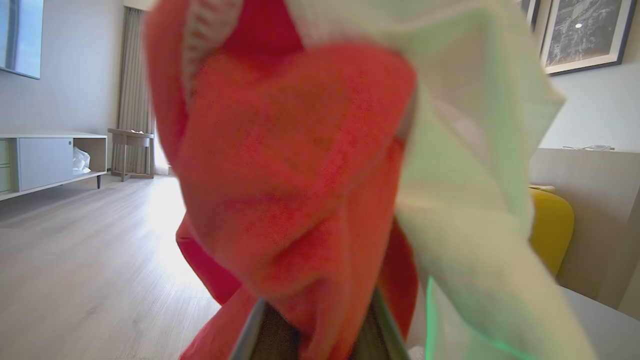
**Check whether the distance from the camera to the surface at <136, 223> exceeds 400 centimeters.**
No

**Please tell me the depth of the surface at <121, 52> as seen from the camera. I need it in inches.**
110.1 inches

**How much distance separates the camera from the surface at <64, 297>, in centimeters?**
84.8 centimeters

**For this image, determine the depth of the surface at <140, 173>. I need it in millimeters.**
2843 millimeters

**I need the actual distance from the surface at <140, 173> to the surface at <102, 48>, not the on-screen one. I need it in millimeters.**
1345 millimeters

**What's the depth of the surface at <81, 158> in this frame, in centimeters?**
183.1 centimeters

